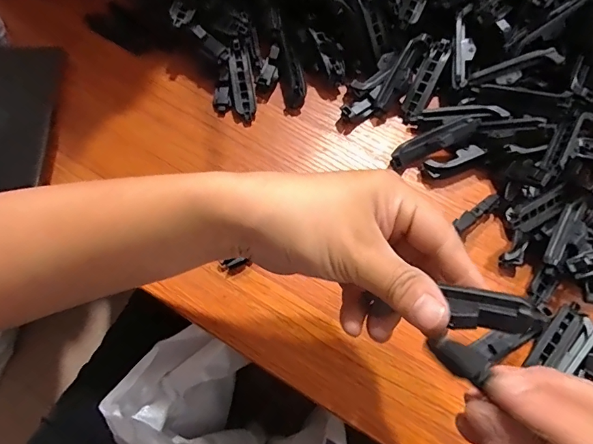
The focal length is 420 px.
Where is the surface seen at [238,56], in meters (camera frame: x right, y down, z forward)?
(-0.051, -0.145, 0.369)

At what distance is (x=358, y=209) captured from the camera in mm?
192

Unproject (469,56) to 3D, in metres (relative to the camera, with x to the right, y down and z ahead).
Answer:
(0.145, -0.139, 0.355)

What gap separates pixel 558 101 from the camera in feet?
1.09

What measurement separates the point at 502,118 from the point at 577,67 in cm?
7.7

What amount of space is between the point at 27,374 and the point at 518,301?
993mm

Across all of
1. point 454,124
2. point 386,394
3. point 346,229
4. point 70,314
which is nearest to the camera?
point 346,229

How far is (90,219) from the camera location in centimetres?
21.6

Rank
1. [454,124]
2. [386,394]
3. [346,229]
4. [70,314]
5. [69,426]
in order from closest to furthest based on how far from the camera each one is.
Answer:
[346,229] < [386,394] < [454,124] < [69,426] < [70,314]

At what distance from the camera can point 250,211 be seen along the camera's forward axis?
0.635 ft

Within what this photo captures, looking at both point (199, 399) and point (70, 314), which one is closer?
point (199, 399)

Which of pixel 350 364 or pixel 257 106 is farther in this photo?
pixel 257 106

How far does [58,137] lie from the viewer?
0.36 m

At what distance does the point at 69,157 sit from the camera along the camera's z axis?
0.36 m

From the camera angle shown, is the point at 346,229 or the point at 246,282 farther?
the point at 246,282

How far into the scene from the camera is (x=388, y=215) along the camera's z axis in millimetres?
192

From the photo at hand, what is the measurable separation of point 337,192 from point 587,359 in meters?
0.23

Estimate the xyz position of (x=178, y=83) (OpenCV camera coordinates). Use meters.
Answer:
(-0.106, -0.125, 0.382)

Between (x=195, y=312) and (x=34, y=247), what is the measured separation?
0.12m

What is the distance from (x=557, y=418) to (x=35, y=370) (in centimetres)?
100.6

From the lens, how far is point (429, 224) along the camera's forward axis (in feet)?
0.64

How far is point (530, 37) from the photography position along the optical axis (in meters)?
0.34

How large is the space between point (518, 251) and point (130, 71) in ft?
1.18
